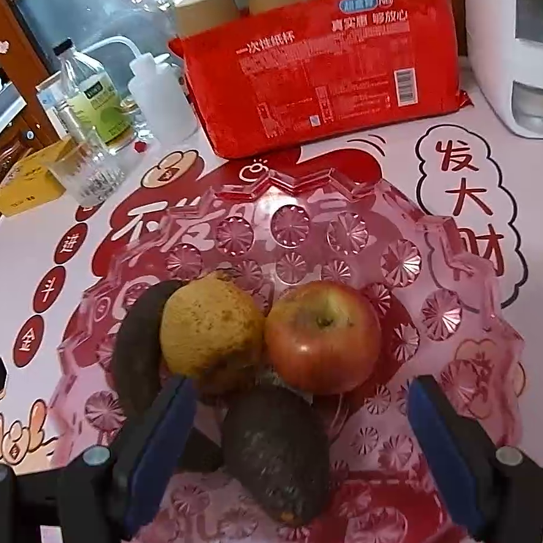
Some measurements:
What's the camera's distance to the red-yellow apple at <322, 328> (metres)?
Estimated at 0.194 m.
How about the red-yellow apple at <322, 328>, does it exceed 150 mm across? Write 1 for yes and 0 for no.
0
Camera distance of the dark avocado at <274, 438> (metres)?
About 0.170 m.
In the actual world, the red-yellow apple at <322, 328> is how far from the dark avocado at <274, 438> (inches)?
I get 2.4 in.
